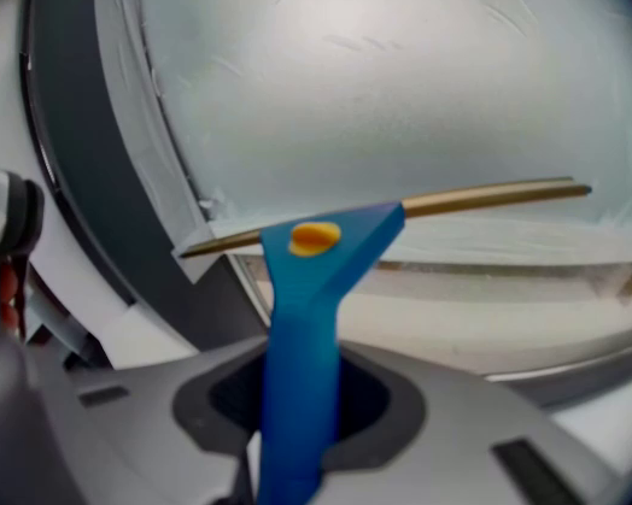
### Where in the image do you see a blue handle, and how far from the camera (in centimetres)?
(300, 358), 6 centimeters

